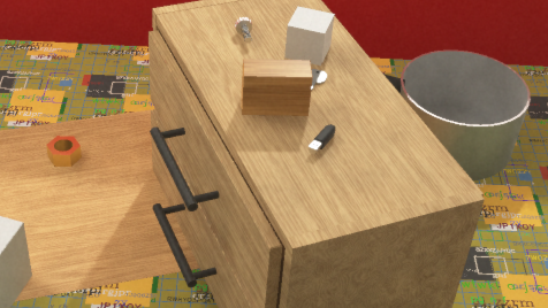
<question>I want to know how far the block near [276, 87] is from the camera. (Unit: meters)</question>
<answer>0.90</answer>
<question>Guess how far the nut near [63, 151] is from the lens. (Unit: meters)</question>
<answer>1.23</answer>
<question>depth check: point [373, 293] vs point [517, 98], which is farther</question>
<answer>point [517, 98]</answer>
<question>Compute the depth of point [200, 248] in camera coordinates. (Unit: meters)</question>
<answer>1.04</answer>
<question>Could you work out the distance between the plug near [322, 138] and the block near [276, 87]? (Unit: meters)</question>
<answer>0.07</answer>
<question>I want to know how far the pot near [467, 101] is from the camera. (Unit: meters)</question>
<answer>1.34</answer>
